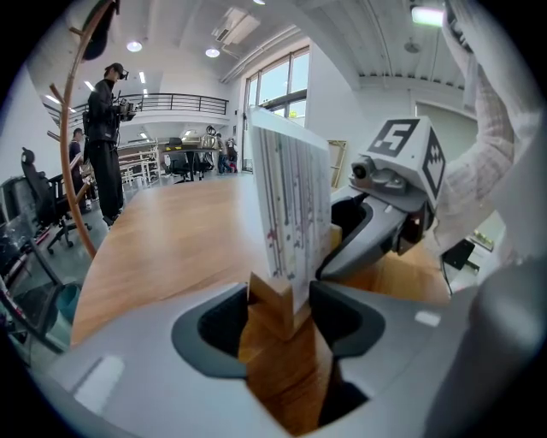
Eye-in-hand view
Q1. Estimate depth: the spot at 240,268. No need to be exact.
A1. 15 cm.

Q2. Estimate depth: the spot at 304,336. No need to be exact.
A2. 9 cm.

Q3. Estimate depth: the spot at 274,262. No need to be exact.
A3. 7 cm.

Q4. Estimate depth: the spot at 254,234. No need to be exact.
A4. 22 cm.

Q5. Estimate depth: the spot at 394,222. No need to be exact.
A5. 9 cm.

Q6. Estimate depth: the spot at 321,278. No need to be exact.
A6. 9 cm.

